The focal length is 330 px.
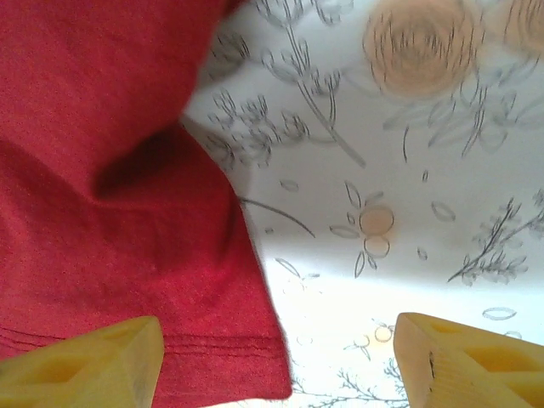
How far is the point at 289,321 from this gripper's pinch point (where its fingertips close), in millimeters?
45

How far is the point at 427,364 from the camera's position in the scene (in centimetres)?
7.6

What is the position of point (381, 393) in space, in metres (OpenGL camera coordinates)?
(0.044, -0.078, -0.136)

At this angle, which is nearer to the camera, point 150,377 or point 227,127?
point 150,377

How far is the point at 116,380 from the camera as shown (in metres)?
0.07

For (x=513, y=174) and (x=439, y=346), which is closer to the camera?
(x=439, y=346)

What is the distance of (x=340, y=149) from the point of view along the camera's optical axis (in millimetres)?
124

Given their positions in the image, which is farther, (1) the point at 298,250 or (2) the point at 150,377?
(1) the point at 298,250

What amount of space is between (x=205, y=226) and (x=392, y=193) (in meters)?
0.07

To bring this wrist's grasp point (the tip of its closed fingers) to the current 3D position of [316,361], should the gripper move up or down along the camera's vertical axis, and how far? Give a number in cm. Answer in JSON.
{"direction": "down", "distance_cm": 3.0}

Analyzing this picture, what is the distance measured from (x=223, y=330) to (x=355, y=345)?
54mm

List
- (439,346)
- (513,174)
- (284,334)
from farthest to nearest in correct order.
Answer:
(284,334)
(513,174)
(439,346)

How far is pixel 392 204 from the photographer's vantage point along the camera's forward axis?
0.407ft

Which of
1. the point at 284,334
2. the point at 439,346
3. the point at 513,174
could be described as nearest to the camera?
the point at 439,346

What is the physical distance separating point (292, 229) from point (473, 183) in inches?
2.68

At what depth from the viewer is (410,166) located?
4.77 inches

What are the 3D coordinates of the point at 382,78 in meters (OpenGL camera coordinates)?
(0.038, 0.045, -0.118)

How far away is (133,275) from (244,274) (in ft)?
0.15

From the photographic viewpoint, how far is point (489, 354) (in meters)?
0.07

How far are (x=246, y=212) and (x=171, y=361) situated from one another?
7.2 cm

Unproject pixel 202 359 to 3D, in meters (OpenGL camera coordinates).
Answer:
(-0.030, -0.065, -0.138)

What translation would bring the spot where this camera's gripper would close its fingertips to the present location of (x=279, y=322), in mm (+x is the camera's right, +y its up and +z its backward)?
(1, -13, -44)

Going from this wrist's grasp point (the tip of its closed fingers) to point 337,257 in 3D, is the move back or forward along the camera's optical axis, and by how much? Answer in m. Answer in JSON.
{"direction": "forward", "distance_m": 0.036}

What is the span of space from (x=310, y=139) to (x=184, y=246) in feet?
0.21

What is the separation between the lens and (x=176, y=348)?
13.8 cm

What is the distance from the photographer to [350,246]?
12.8 centimetres

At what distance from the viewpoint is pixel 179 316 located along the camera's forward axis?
135mm
